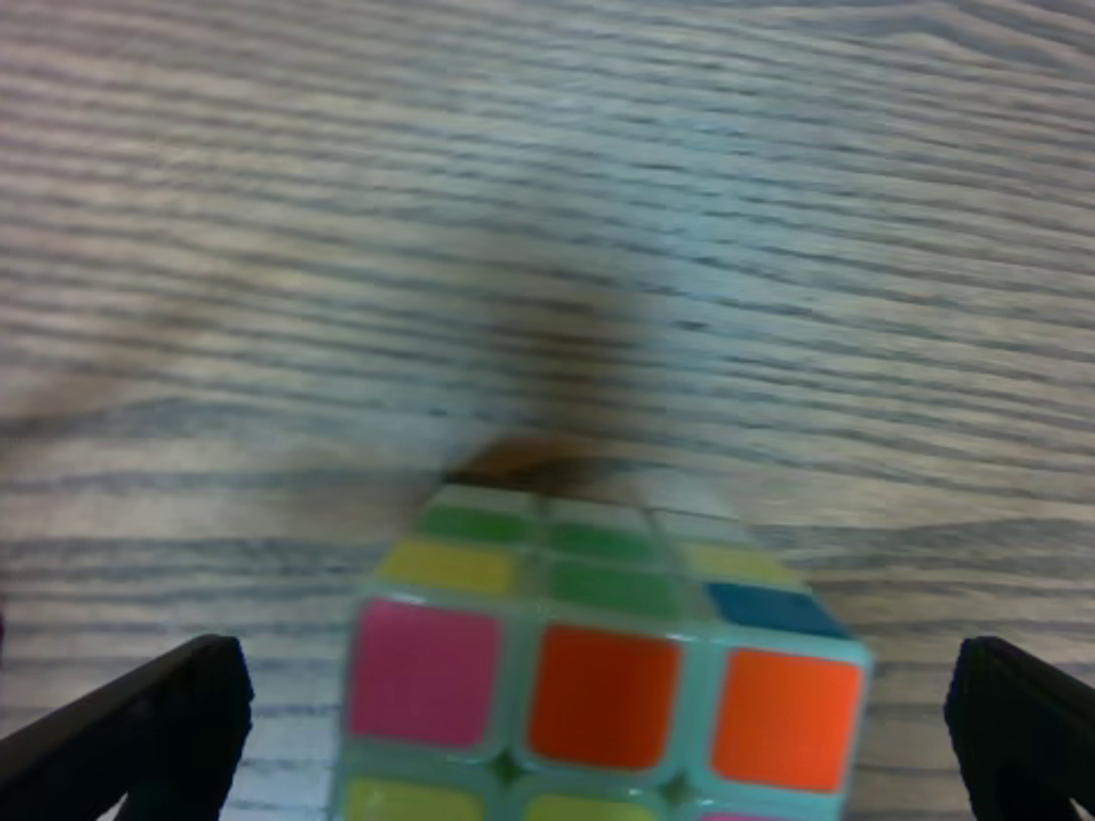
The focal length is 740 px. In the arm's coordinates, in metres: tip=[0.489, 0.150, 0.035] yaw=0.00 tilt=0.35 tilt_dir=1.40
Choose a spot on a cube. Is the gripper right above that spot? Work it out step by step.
Cube: at (610, 671)
Spot straight below the gripper: (584, 679)
Error right in the picture ≈ 0.002 m
Error up in the picture ≈ 0.008 m
Picture right, in the arm's axes = (cos(yaw), sin(yaw)) = (cos(0.00), sin(0.00)) = (1.000, 0.000)
Picture up, in the arm's axes = (-sin(yaw), cos(yaw)) = (0.000, 1.000)
Move = error right × picture right + error up × picture up = 0.002 × (1.000, 0.000) + 0.008 × (0.000, 1.000) = (0.002, 0.008) m
Target = tip + move = (0.489, 0.150) + (0.002, 0.008) = (0.491, 0.158) m
Length of the move = √(0.002² + 0.008²) = 0.008 m
Lined up (within 0.02 m)? 0.008 < 0.02, so yes
